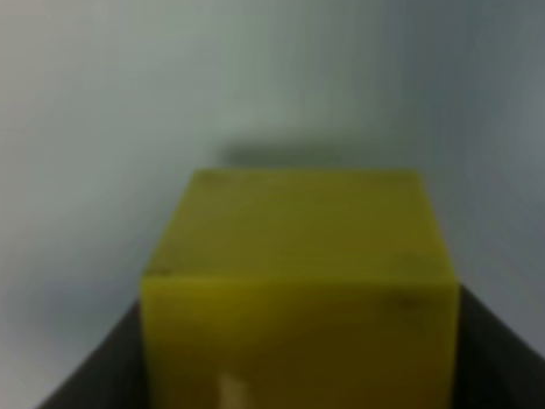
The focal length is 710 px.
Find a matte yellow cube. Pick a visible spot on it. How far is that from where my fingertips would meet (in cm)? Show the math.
Where the fingertips would meet: pixel (284, 323), depth ≈ 12.0 cm
Matte yellow cube: pixel (299, 290), depth ≈ 9.4 cm
Forward = object depth − fingertip depth = 9.4 − 12.0 = -2.6 cm
Right of the fingertips ≈ 0.1 cm
Down from the fingertips ≈ -1.1 cm
Straight-line distance = √(forward² + right² + down²) = √((-2.6)² + 0.1² + (-1.1)²) = 2.8 cm
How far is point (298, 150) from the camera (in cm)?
14.3
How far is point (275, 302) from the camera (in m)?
0.094
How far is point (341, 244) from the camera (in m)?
0.103
